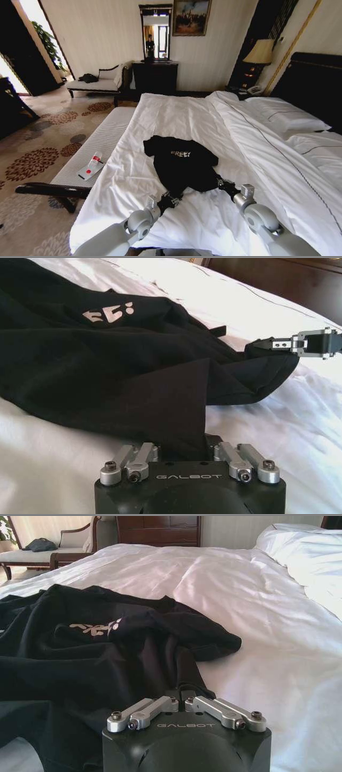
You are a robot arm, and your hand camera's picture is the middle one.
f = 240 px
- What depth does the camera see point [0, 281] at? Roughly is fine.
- 394 millimetres.
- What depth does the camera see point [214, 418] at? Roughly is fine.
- 280 millimetres.
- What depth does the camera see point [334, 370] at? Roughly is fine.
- 611 millimetres.
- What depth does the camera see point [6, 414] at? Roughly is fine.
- 172 millimetres.
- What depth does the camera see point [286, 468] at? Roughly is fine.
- 246 millimetres.
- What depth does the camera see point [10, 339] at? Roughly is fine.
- 211 millimetres.
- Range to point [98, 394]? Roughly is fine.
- 227 millimetres.
